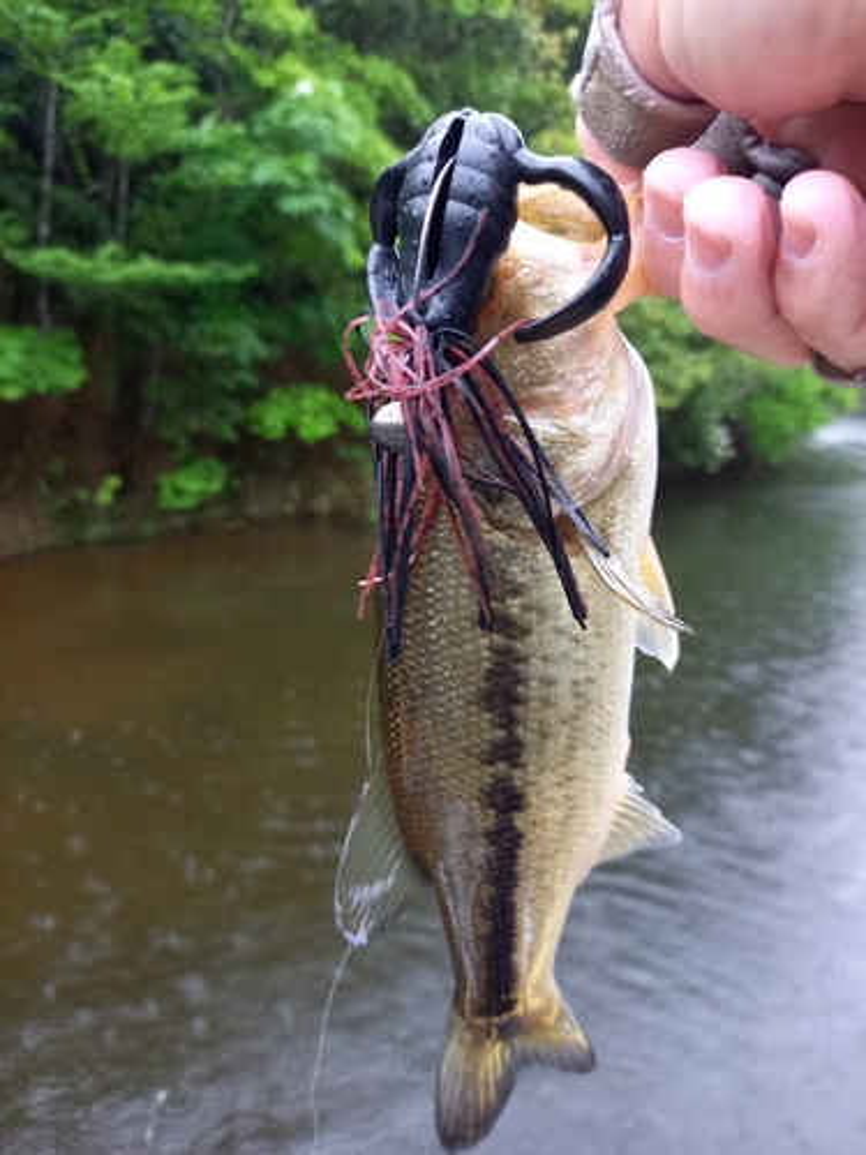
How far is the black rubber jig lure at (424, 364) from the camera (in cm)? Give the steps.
Edge pixels: (459, 111), (393, 659)
Real span ≈ 10.3 cm
Apparent span = √((459 − 393)² + (659 − 111)²) = 552 px
Focal length ≈ 860 px
Distance = focal length × real span / apparent span = 860 × 10.3 / 552 = 16.0 cm
